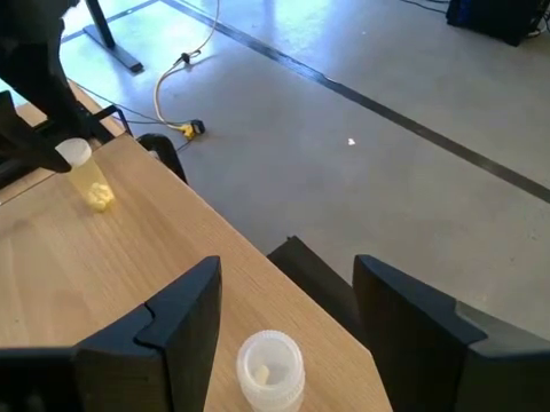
Question: If objects were handed over in order from the top of the image to the bottom, which of the white bottle at [268, 369] or the yellow bottle at [91, 173] would be handed over last? Answer in JSON.
Answer: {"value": "the white bottle"}

Question: If this image had been mistakenly mirrored left-to-right, on which side of the white bottle at [268, 369] would the yellow bottle at [91, 173] appear, right or left? Answer in JSON.
Answer: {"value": "right"}

Question: Which side of the yellow bottle at [91, 173] needs a block so the white bottle at [268, 369] can't slide sideways into it, left or right, from the camera's view? Answer in JSON.
Answer: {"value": "right"}

